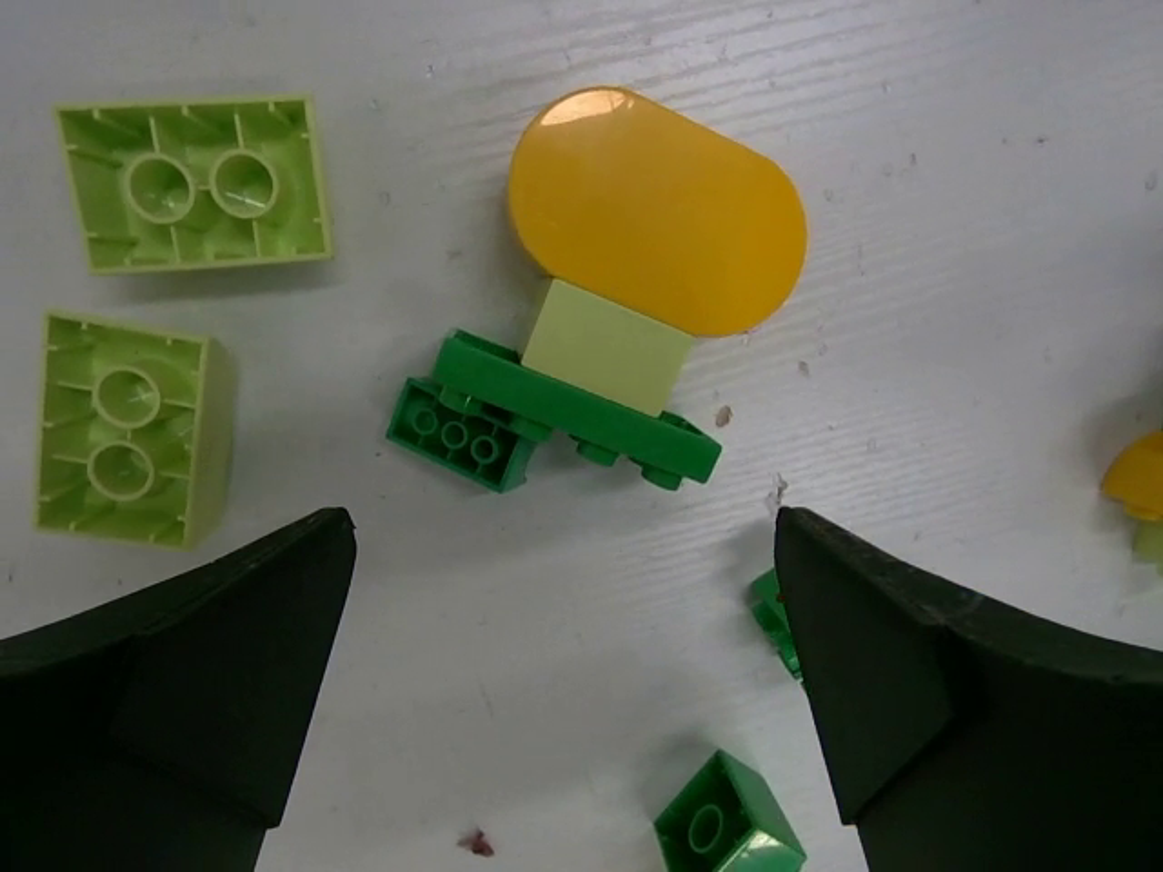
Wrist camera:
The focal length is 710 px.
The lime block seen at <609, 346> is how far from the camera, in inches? About 6 in
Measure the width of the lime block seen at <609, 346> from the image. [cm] About 2 cm
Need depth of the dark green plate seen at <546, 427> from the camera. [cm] About 15 cm
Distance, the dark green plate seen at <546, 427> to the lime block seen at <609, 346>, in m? About 0.02 m
